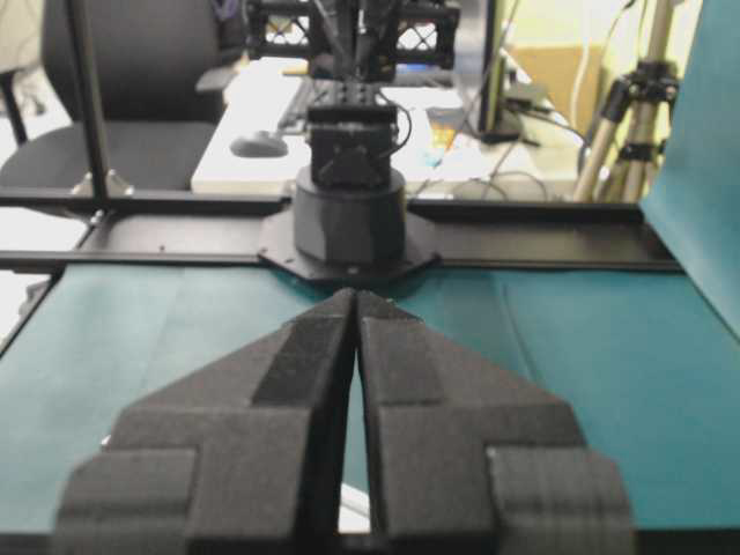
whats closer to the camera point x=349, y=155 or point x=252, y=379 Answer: Point x=252, y=379.
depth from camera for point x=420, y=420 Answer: 0.081 meters.
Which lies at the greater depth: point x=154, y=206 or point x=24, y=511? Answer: Point x=154, y=206.
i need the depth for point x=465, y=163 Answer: 1.328 meters.
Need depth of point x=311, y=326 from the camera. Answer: 0.126 meters.
